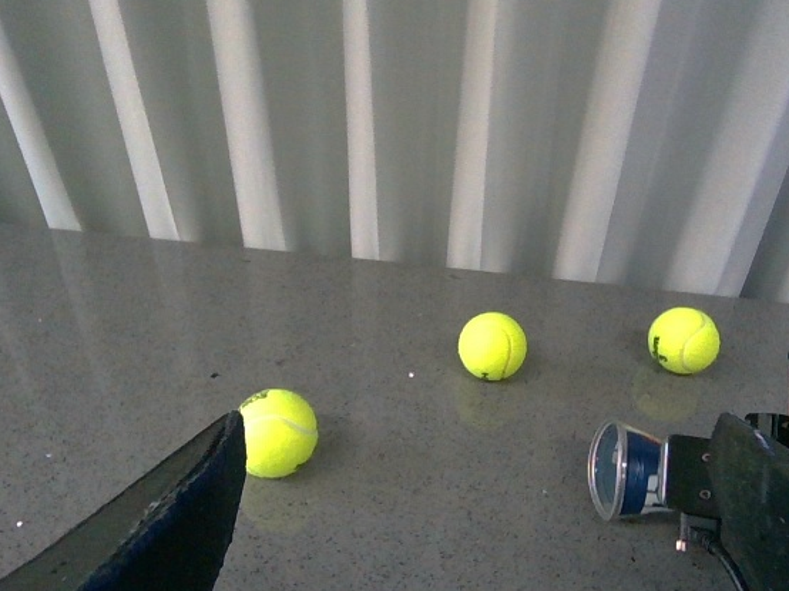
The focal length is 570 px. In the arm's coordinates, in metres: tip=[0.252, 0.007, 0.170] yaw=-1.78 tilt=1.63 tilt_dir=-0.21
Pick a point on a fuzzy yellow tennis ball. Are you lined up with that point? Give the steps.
Fuzzy yellow tennis ball: at (493, 338)
Where the gripper would land if lowered vertically: below the image
Offset right in the image ~ 0.065 m
Offset up in the image ~ 0.391 m
Image right, in the arm's axes = (cos(yaw), sin(yaw)) = (cos(-1.78), sin(-1.78)) = (-0.208, -0.978)
Image up, in the arm's axes = (-sin(yaw), cos(yaw)) = (0.978, -0.208)
Move = offset right * image right + offset up * image up = 0.065 * (-0.208, -0.978) + 0.391 * (0.978, -0.208) = (0.369, -0.145) m
New position = tip + move = (0.252, 0.007) + (0.369, -0.145) = (0.621, -0.138) m
Distance to move = sqrt(0.369**2 + (-0.145)**2) = 0.396 m
Lined up (within 0.02 m)? 0.396 >= 0.02, so no
